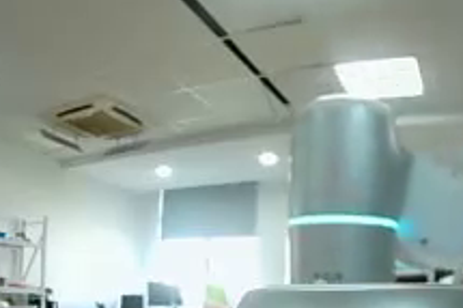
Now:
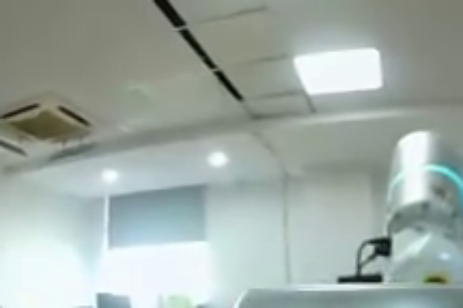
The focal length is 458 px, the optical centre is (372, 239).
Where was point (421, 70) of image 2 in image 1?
[456, 77]
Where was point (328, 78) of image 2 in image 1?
[370, 85]
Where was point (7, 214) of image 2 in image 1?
[63, 204]
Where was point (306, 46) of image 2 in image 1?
[345, 55]
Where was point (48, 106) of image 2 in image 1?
[102, 106]
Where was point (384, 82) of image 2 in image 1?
[424, 89]
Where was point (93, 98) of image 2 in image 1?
[144, 99]
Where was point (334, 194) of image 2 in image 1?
hidden
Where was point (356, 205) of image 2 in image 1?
hidden
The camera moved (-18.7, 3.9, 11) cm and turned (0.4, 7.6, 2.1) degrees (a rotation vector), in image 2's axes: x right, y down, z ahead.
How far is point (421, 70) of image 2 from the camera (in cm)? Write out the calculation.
Match in image 1: (456, 77)
Lens distortion: too large to triangulate
Depth by eye ~ 331.5 cm
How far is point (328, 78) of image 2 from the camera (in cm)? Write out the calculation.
Match in image 1: (370, 85)
Lens distortion: too large to triangulate
Depth by eye ~ 332.6 cm
